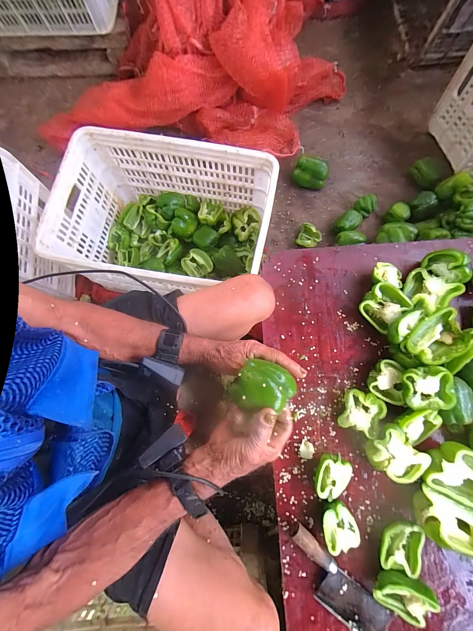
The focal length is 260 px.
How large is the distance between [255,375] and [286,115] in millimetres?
1385

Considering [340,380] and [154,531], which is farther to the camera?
[340,380]

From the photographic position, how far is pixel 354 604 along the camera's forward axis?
0.457m

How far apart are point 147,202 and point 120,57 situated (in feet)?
3.175

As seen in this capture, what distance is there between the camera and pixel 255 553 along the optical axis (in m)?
0.625

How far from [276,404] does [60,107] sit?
160.0 cm

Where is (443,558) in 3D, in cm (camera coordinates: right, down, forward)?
(38.1, 44.7, 47.0)

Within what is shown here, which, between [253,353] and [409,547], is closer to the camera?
[253,353]

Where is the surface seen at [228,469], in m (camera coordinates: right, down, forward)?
(-0.010, 0.209, 0.346)

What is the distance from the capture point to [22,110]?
1.165 m

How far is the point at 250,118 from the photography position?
116.2cm

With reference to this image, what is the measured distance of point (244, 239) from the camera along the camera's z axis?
87.4 cm

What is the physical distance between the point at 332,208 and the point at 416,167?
355 millimetres

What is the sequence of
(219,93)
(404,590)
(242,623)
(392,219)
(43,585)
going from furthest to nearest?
1. (219,93)
2. (392,219)
3. (404,590)
4. (242,623)
5. (43,585)

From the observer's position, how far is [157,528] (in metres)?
0.335

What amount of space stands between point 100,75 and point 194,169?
105.3cm

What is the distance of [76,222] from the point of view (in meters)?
0.706

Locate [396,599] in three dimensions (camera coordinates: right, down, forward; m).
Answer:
(0.280, 0.495, 0.446)

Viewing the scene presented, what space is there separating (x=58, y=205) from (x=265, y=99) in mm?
1045

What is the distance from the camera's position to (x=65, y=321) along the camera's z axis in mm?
383

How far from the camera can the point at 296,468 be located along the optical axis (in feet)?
1.650

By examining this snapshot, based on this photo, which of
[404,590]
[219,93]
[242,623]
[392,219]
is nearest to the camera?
[242,623]

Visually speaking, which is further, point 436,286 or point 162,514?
point 436,286
